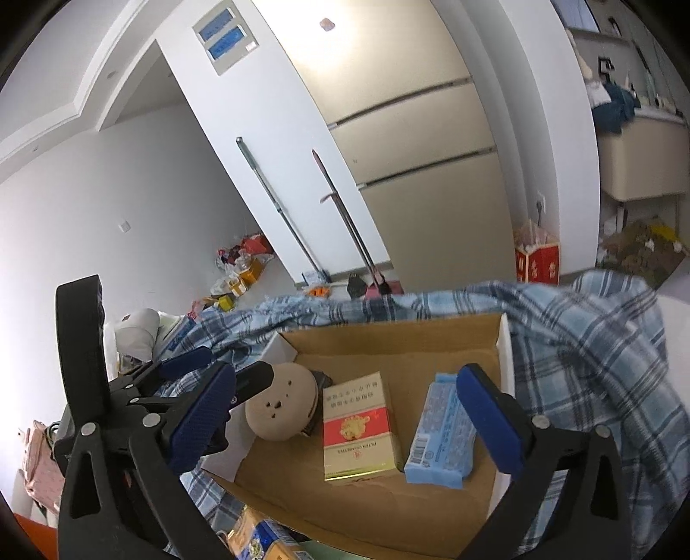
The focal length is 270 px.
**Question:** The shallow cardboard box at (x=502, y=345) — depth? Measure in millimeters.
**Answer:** 174 millimeters

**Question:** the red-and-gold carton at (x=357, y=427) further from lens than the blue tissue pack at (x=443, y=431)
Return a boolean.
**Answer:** True

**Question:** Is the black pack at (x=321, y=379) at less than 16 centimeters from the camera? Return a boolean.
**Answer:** False

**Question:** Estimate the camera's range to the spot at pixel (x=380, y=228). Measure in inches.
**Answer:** 40.5 inches

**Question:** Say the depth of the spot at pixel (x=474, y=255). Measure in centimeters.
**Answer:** 98.3 centimeters

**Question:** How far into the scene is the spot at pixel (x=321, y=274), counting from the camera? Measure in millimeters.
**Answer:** 1923 millimeters

